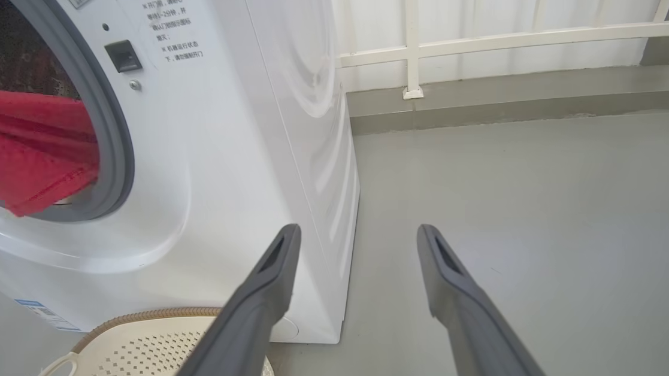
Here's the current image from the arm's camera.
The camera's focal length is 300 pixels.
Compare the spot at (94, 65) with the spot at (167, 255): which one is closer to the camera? the spot at (94, 65)
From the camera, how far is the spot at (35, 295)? 48.7 cm
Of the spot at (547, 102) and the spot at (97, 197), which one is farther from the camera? the spot at (547, 102)
